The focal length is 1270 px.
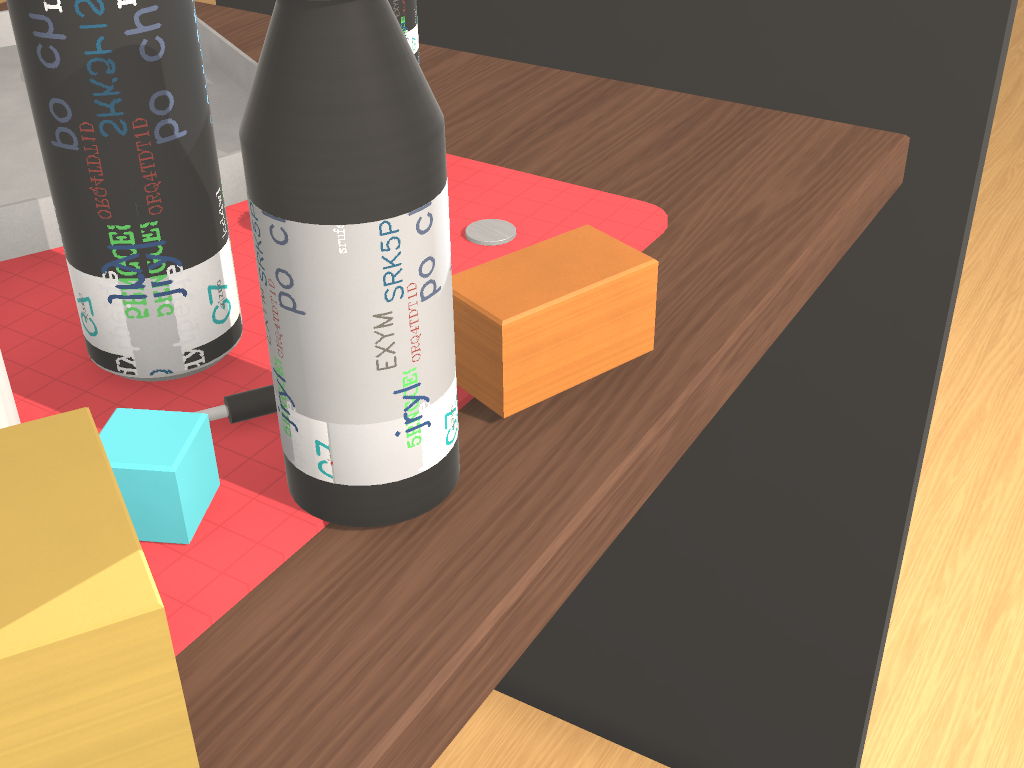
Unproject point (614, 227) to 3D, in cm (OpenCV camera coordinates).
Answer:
(4.2, -6.4, 51.8)

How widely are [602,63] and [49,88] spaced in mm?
516

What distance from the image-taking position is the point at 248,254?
502mm

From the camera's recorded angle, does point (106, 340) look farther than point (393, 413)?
Yes

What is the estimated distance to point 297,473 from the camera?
36.0cm

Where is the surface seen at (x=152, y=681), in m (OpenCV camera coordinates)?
(-0.072, 0.060, 0.255)

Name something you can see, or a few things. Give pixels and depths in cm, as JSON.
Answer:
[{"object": "block", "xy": [551, 317], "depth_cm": 39.6}]

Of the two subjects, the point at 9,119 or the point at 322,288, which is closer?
the point at 322,288

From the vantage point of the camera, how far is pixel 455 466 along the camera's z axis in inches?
14.67

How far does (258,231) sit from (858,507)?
664mm

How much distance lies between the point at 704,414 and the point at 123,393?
0.198 m

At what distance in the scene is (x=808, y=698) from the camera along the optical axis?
101.0 cm

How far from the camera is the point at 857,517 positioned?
0.900 m

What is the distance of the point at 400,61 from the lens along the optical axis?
0.304 meters

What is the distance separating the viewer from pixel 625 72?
824 mm

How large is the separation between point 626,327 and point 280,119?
159mm

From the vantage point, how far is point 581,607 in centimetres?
109.9

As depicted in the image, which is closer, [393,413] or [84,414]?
[84,414]
